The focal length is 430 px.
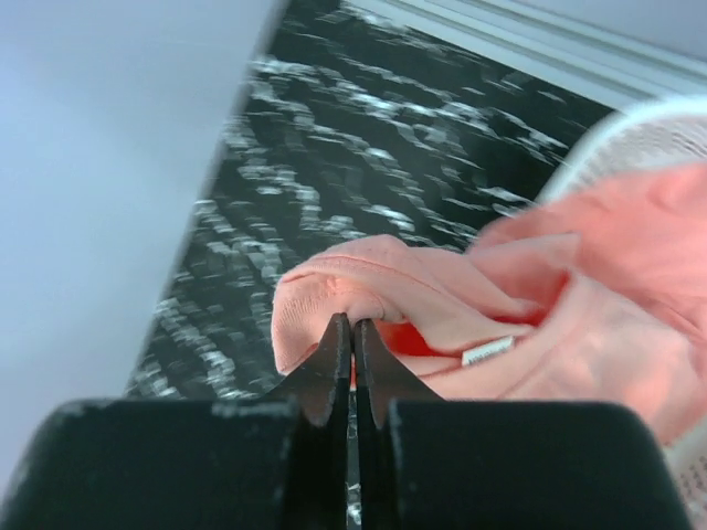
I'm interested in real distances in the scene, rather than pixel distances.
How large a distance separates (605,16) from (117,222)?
675 mm

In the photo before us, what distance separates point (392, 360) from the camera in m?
0.101

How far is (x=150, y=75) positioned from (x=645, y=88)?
0.579m

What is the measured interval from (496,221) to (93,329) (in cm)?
67.7

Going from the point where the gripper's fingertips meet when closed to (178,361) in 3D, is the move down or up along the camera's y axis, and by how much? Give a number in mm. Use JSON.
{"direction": "down", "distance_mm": 149}

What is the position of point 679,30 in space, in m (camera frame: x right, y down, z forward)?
(0.282, -0.210, 0.376)

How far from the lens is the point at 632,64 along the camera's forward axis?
40.3 cm

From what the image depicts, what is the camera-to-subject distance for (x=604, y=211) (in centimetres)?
32.9

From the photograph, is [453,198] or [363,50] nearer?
[453,198]

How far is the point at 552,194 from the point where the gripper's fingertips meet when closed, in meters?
0.290

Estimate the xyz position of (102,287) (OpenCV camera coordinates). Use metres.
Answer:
(-0.417, 0.029, 0.700)

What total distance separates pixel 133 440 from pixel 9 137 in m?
0.626

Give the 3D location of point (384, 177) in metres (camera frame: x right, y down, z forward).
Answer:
(0.034, -0.117, 0.550)

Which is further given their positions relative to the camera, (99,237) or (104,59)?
(99,237)

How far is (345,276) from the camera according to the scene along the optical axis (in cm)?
14.0

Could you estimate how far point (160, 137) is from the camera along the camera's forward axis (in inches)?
24.80

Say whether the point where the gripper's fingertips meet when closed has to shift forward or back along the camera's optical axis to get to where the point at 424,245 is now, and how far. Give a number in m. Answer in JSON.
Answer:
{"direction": "forward", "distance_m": 0.373}

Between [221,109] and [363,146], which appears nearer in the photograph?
[363,146]

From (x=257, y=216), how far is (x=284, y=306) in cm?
54.9

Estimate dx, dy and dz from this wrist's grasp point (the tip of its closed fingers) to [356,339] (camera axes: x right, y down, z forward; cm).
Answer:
(0.1, 0.0, -2.7)

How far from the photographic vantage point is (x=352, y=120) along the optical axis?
57.5cm

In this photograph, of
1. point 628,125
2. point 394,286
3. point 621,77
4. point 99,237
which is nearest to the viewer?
point 394,286

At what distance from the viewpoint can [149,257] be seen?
28.98 inches

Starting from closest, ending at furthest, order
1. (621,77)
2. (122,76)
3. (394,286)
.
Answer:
1. (394,286)
2. (621,77)
3. (122,76)

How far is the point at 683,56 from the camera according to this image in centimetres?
38.2

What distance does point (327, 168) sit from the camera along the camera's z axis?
59.9 cm

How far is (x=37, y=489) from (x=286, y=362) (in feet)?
0.396
